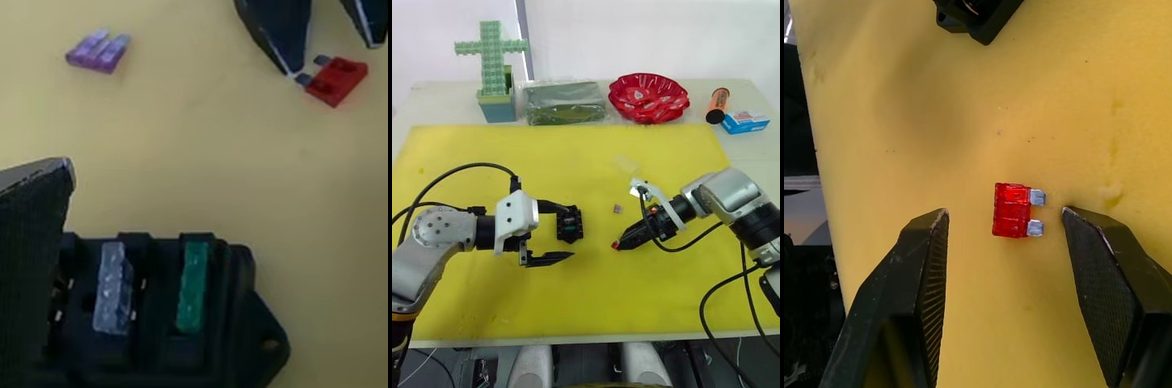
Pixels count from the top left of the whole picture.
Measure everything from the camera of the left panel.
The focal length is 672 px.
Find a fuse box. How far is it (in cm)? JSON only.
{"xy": [144, 343], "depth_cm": 14.0}
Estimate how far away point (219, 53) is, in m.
0.232
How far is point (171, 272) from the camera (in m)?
0.149
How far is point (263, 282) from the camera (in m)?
0.175
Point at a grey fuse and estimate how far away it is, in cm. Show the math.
Pixel: (117, 285)
Endpoints: (110, 335), (120, 241)
Size in the image = √((120 − 110)² + (335 − 241)²) = 95 px
Actual size ≈ 2.0 cm
Distance from the camera = focal length × actual size / size in the image = 672 × 2.0 / 95 = 14.1 cm
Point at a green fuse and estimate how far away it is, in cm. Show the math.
Pixel: (190, 285)
Endpoints: (188, 333), (198, 239)
Size in the image = √((198 − 188)² + (333 − 239)²) = 95 px
Actual size ≈ 1.9 cm
Distance from the camera = focal length × actual size / size in the image = 672 × 1.9 / 95 = 13.4 cm
